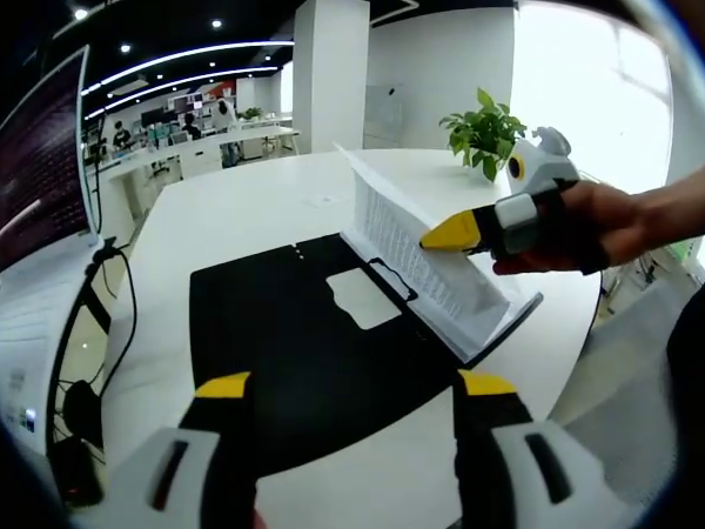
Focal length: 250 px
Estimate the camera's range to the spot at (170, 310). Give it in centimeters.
That's 27.6 cm.
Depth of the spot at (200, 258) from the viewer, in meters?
0.379 m.
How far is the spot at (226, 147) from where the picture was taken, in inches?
143.5 in, roughly.
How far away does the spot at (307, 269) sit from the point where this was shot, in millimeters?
Roughly 363 mm from the viewpoint.
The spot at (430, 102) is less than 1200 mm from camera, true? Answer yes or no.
No
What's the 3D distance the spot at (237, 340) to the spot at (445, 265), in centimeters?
Roughly 23.4 cm in a straight line.
